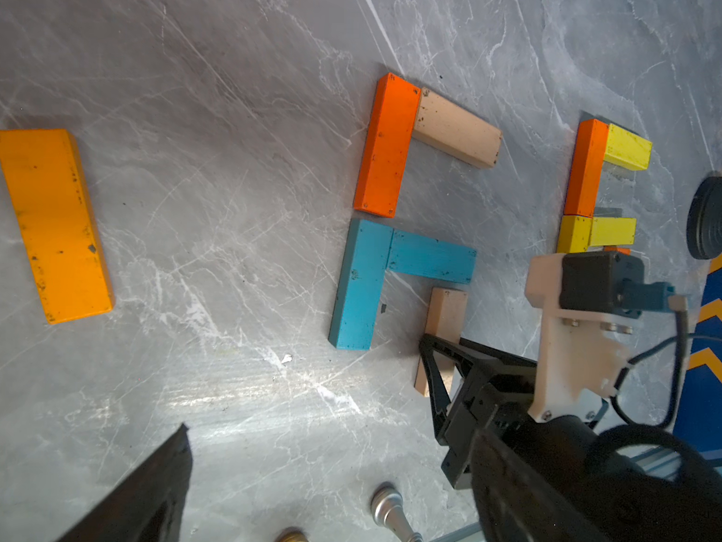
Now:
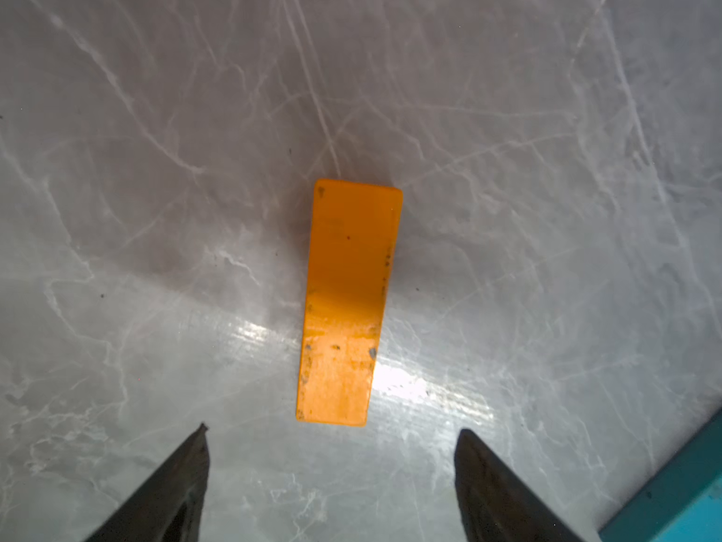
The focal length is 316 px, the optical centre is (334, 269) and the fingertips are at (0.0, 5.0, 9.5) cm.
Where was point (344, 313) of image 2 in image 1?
[54, 223]
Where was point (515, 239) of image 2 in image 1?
[177, 155]
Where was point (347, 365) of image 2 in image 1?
[75, 264]
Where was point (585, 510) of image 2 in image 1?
[312, 326]
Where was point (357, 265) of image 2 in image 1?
[51, 185]
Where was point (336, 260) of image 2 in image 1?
[32, 186]
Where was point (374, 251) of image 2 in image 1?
[60, 172]
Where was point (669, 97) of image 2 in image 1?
[228, 61]
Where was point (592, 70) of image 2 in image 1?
[177, 49]
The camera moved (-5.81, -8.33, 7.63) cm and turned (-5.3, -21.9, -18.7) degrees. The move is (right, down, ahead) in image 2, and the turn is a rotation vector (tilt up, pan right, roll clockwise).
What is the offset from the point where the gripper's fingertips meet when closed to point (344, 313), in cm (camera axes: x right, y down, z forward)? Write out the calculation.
In image 1: (54, 223)
Lens distortion: small
With the camera's turn undone = (54, 223) rotated by (5.3, 21.9, 18.7) degrees = (242, 150)
Disparity in y = 150 - 313 = -163 px
Pixels from centre = 150 - 269 = -119 px
Depth = (focal length · move down - pixels from centre · move ahead) / disparity = (316 · (-8.33) - (-119) · 7.63) / (-163) = (-2632.28 - (-907.97)) / (-163) = -1724.31 / (-163) = 10.6 cm
Right of the camera = (x - centre x) · depth / focal length = (344 - 334) · 10.6 / 316 = 0.3 cm
Down from the camera = (y - centre y) · depth / focal length = (313 - 269) · 10.6 / 316 = 1.5 cm
From the fingertips = (right, down, depth) - fingertips = (0.3, 1.5, 10.6) - (0.0, 5.0, 9.5) = (0.3, -3.5, 1.1) cm
Between the fingers? no
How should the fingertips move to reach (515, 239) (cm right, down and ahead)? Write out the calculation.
In image 1: (177, 155)
Lens distortion: small
With the camera's turn undone = (177, 155) rotated by (5.3, 21.9, 18.7) degrees = (350, 108)
Disparity in x = 350 - 515 = -165 px
Pixels from centre = 350 - 334 = 16 px
Depth = (focal length · move right - pixels from centre · move ahead) / disparity = (316 · (-5.81) - 16 · 7.63) / (-165) = (-1835.96 - 122.08) / (-165) = -1958.04 / (-165) = 11.9 cm
Right of the camera ≈ 6.9 cm
Down from the camera ≈ -1.0 cm
From the fingertips = (right, down, depth) - fingertips = (6.9, -1.0, 11.9) - (0.0, 5.0, 9.5) = (6.9, -6.0, 2.4) cm
Between the fingers? no
